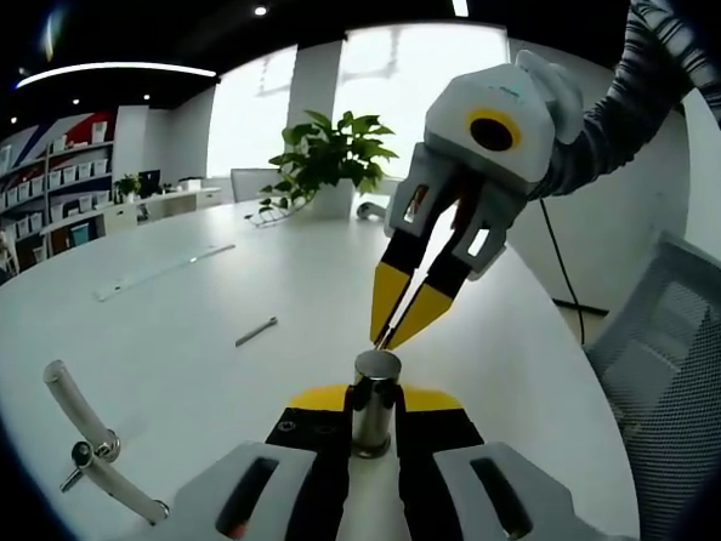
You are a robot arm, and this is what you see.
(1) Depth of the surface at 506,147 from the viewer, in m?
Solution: around 0.089 m
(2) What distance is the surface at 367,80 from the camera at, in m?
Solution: around 2.247 m
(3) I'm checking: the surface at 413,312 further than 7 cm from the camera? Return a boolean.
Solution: true
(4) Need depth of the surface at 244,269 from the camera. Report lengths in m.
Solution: around 0.355 m
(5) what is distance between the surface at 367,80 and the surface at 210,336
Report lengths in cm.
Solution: around 295.9 cm
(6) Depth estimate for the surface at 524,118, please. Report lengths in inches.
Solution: around 3.2 in
